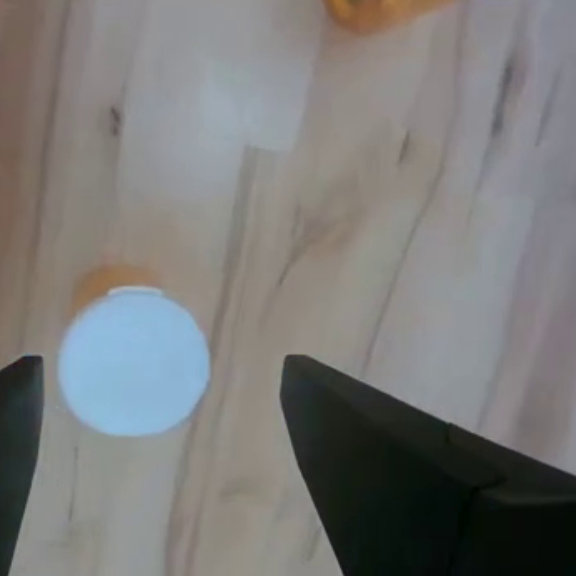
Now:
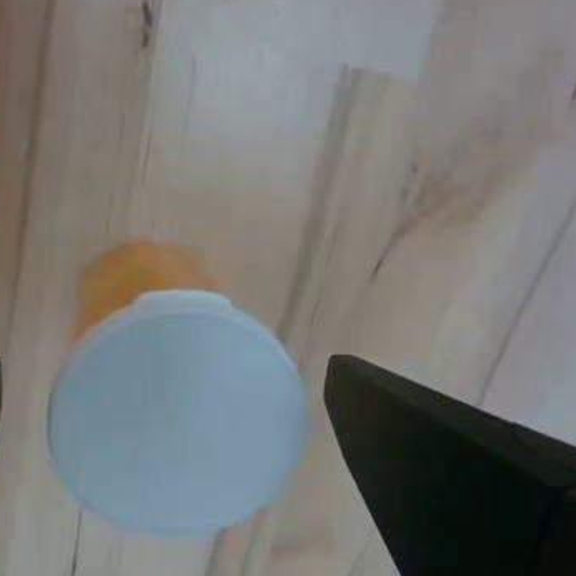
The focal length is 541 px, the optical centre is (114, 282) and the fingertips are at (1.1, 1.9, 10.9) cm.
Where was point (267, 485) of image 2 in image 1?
[186, 424]
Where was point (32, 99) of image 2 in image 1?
[40, 169]
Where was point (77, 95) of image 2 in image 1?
[70, 166]
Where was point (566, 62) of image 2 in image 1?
[392, 140]
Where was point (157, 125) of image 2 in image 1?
[124, 185]
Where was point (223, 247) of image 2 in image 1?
[172, 267]
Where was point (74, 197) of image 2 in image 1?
[68, 234]
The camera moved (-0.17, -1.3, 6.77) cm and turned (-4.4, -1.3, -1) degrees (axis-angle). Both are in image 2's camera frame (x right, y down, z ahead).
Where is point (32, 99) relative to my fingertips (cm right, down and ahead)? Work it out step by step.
Match in image 1: (40, 169)
Lens distortion: small
With the camera's turn undone = (40, 169) rotated by (4.4, 1.3, 1) degrees = (54, 124)
Disparity in y = 124 − 99 = 25 px
Pixels from centre = 124 − 282 = -158 px
Depth = (focal length × move down − pixels from centre × move ahead) ÷ disparity = (541 × (-1.3) − (-158) × 6.77) ÷ 25 = (-703.3 − (-1069.66)) ÷ 25 = 366.36 ÷ 25 = 14.7 cm
Right of the camera = (x − centre x) × depth ÷ focal length = (32 − 114) × 14.7 ÷ 541 = -2.2 cm
Down from the camera = (y − centre y) × depth ÷ focal length = (99 − 282) × 14.7 ÷ 541 = -5.0 cm
Offset = (right, down, depth) − fingertips = (-2.2, -5.0, 14.7) − (1.1, 1.9, 10.9) = (-3.3, -6.9, 3.8) cm
Between the fingers? no
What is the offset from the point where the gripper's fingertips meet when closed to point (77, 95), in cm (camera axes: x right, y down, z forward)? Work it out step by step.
Match in image 1: (70, 166)
Lens distortion: small
With the camera's turn undone = (70, 166) rotated by (4.4, 1.3, 1) degrees = (84, 121)
Disparity in y = 121 − 95 = 26 px
Pixels from centre = 121 − 282 = -161 px
Depth = (focal length × move down − pixels from centre × move ahead) ÷ disparity = (541 × (-1.3) − (-161) × 6.77) ÷ 26 = (-703.3 − (-1089.97)) ÷ 26 = 386.67 ÷ 26 = 14.9 cm
Right of the camera = (x − centre x) × depth ÷ focal length = (77 − 114) × 14.9 ÷ 541 = -1.0 cm
Down from the camera = (y − centre y) × depth ÷ focal length = (95 − 282) × 14.9 ÷ 541 = -5.2 cm
Offset = (right, down, depth) − fingertips = (-1.0, -5.2, 14.9) − (1.1, 1.9, 10.9) = (-2.1, -7.1, 4.0) cm
Between the fingers? no
